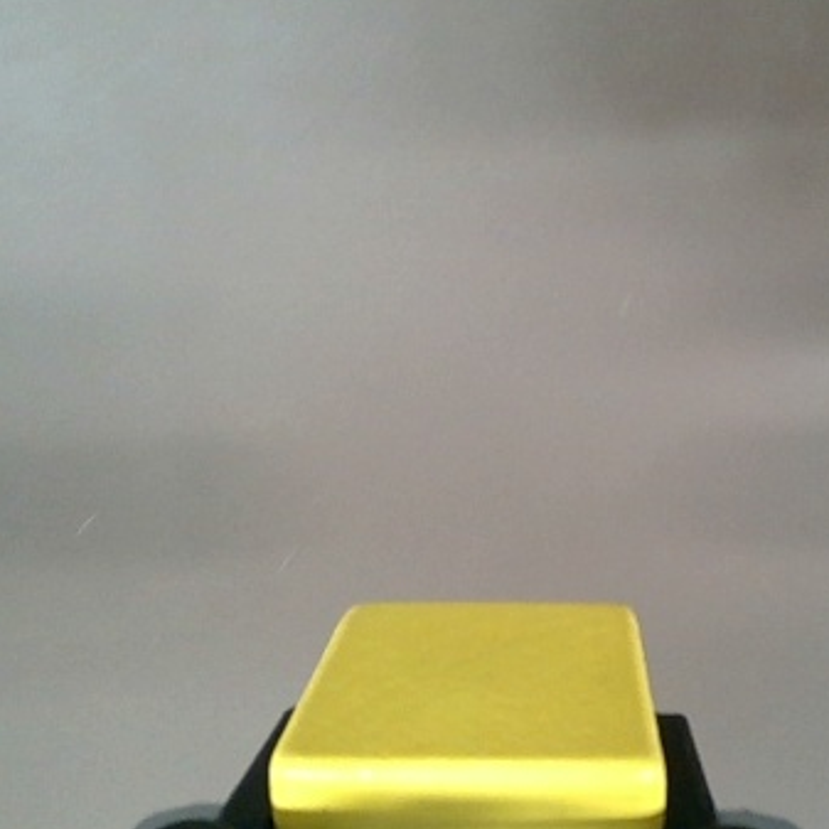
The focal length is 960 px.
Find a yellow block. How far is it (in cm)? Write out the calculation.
Location: (468, 758)
Edges: (274, 805), (662, 805)
Size in pixels = 662 - 274 = 388 px
Physical size ~ 5.0 cm
Depth = focal length * physical size / size in pixels = 960 * 5.0 / 388 = 12.4 cm
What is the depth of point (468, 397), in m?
0.45
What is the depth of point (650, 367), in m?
0.45
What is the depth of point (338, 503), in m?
0.47
